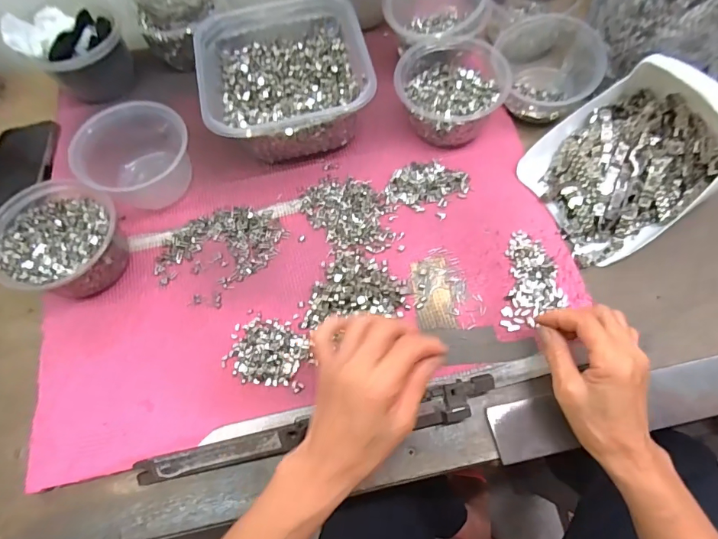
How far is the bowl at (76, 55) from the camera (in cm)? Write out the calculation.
Edge pixels: (7, 12), (119, 98)
True size: about 16.6 cm
Size in the image = sqrt((119 - 7)^2 + (98 - 12)^2) = 141 px
Focal length: about 430 px
Distance from the camera = focal length * true size / size in the image = 430 * 16.6 / 141 = 50.6 cm
